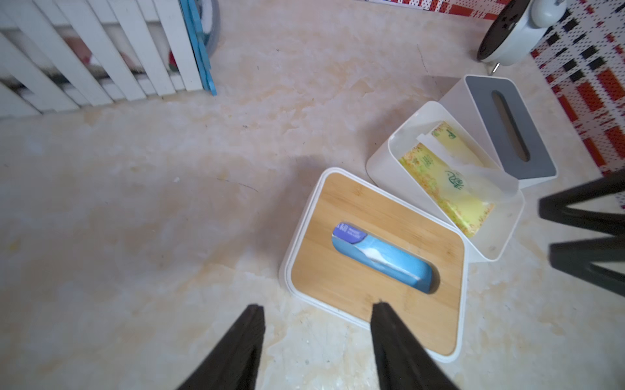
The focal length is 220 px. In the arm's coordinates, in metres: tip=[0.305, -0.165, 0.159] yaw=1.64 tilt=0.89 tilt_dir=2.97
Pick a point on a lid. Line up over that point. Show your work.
Lid: pixel (337, 280)
Where the gripper would land: (275, 300)
Offset right in the picture ≈ 0.046 m
Offset up in the picture ≈ 0.016 m
Picture right, in the arm's axes = (cos(yaw), sin(yaw)) = (cos(1.64), sin(1.64)) = (-0.069, 0.998)
Picture up, in the arm's axes = (-sin(yaw), cos(yaw)) = (-0.998, -0.069)
Move = offset right · picture right + offset up · picture up = 0.046 · (-0.069, 0.998) + 0.016 · (-0.998, -0.069) = (-0.019, 0.045) m
New position = tip + move = (0.305, -0.165) + (-0.019, 0.045) = (0.286, -0.120) m
Distance to move = √((-0.019)² + 0.045²) = 0.049 m
Lined up before moving (within 0.02 m)? 0.049 ≥ 0.02, so no
